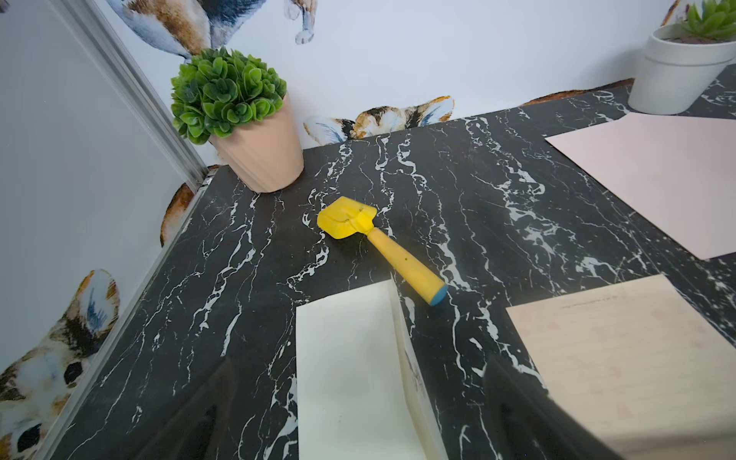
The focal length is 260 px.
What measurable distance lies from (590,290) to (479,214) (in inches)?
4.96

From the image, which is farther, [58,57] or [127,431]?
[58,57]

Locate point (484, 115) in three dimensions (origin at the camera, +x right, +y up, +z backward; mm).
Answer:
(228, 187, -470)

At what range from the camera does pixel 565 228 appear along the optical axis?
0.933ft

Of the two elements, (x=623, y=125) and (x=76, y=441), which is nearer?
(x=76, y=441)

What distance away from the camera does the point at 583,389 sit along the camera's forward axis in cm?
19.2

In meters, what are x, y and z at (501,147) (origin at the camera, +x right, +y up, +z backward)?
(0.219, 0.112, -0.398)

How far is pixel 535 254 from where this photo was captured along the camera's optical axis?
0.891 feet

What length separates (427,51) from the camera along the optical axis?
0.427 meters

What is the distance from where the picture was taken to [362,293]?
10.97 inches

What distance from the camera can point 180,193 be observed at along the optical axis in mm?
519

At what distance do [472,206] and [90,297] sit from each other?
0.536 meters

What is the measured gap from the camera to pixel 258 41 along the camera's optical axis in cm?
41.2

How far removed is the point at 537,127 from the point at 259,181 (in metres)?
0.452

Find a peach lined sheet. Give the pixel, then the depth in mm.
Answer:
(621, 358), 200 mm

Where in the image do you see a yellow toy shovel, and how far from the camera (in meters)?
[394, 255], 0.273 meters

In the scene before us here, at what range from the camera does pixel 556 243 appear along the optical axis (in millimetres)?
275

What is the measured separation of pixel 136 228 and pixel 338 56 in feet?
1.422

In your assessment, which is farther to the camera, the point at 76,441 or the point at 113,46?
the point at 113,46
